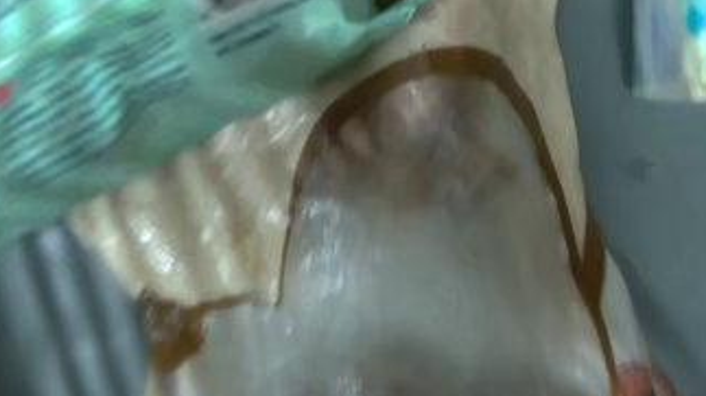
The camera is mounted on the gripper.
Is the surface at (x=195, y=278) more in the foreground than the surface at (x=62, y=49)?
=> No
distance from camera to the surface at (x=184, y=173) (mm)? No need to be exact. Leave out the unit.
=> 157
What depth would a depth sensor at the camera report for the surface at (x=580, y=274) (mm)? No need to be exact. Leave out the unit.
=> 164
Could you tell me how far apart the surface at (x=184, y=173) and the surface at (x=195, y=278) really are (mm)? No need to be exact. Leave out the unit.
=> 25
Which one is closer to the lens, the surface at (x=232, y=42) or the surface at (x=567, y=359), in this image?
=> surface at (x=232, y=42)
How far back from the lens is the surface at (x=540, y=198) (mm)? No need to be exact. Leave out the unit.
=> 163
